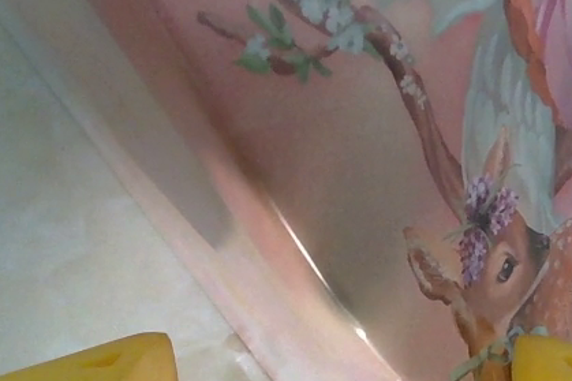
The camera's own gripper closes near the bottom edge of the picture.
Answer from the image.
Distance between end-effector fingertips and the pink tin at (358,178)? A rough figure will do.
About 4 centimetres from the pink tin at (358,178).
